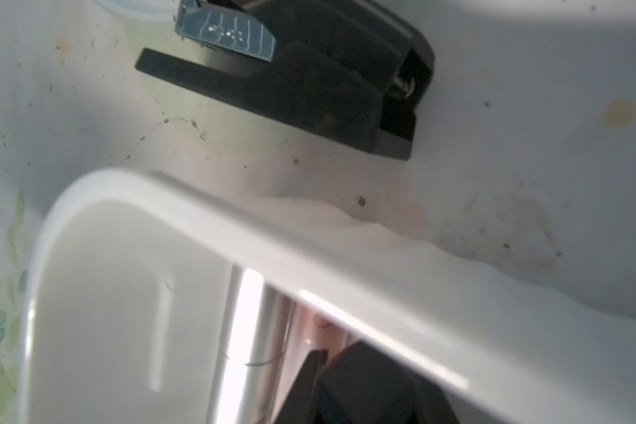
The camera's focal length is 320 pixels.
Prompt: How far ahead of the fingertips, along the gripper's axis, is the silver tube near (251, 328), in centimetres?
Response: Close to 1.1 centimetres.

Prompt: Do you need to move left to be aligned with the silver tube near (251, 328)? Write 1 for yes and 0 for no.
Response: 1

